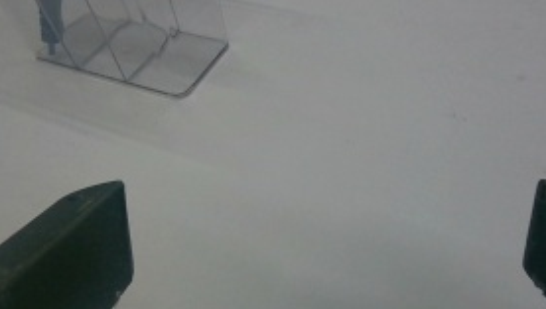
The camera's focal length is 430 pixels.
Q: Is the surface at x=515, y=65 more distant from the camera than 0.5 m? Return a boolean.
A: false
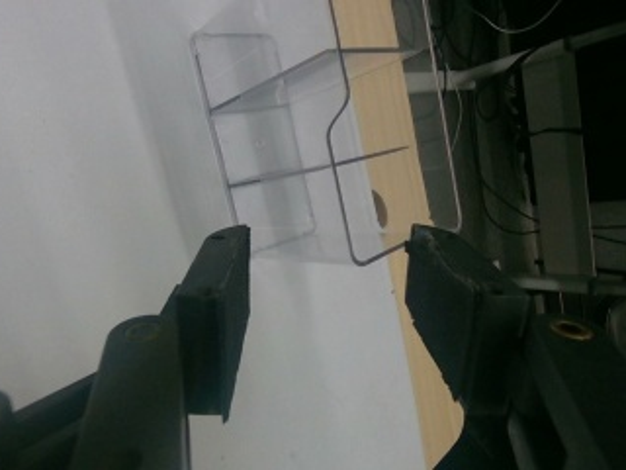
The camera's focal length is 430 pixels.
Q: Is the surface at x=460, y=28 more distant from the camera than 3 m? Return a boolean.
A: false
